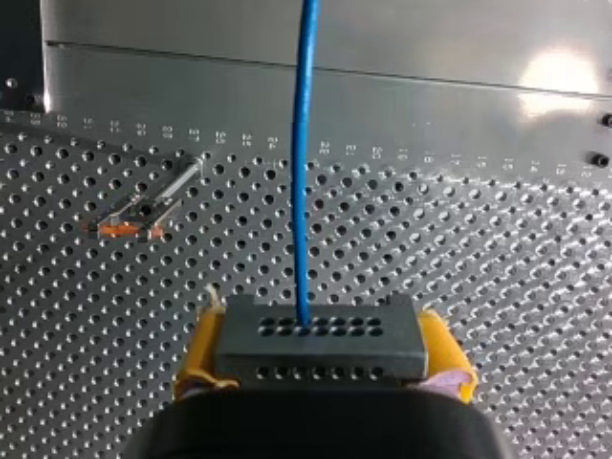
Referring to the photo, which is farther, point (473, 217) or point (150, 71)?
point (473, 217)

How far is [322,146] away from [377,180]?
0.05 metres

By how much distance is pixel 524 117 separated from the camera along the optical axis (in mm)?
427

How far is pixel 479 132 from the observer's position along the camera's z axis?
43.2 cm

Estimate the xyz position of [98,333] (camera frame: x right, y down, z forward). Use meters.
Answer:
(-0.178, 0.090, 0.497)

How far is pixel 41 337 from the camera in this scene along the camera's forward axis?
50.0 cm

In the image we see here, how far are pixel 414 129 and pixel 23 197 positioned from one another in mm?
309

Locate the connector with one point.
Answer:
[320, 339]

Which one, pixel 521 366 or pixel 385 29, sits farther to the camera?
pixel 521 366

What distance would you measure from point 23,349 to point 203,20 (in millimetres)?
319

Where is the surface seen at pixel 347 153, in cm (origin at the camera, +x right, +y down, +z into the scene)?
(3.1, -5.8, 44.1)

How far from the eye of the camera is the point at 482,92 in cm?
42.3

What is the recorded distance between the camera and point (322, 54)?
419 millimetres

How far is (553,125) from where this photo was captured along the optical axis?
0.43m

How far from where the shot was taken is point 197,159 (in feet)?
1.46

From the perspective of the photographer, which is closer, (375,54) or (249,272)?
(375,54)

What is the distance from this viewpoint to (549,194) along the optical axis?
1.458ft

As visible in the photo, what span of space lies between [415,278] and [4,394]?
38.0 centimetres
